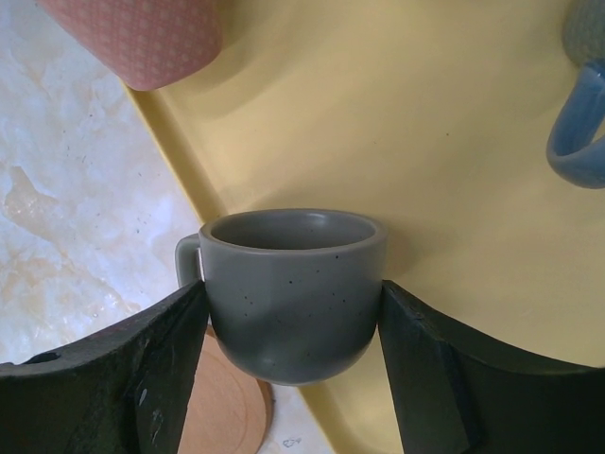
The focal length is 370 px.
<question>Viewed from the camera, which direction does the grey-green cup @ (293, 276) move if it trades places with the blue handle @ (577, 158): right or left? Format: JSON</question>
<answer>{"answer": "right"}</answer>
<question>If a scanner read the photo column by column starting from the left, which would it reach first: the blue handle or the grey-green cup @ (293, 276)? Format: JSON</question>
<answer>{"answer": "the grey-green cup"}</answer>
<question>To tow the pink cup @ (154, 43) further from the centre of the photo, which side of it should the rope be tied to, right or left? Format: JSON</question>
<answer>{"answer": "left"}</answer>
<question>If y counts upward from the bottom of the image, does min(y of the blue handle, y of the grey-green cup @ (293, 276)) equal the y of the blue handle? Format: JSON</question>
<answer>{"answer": "no"}</answer>
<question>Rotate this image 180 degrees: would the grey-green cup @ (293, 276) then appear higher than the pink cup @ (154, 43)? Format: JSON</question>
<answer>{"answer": "yes"}</answer>
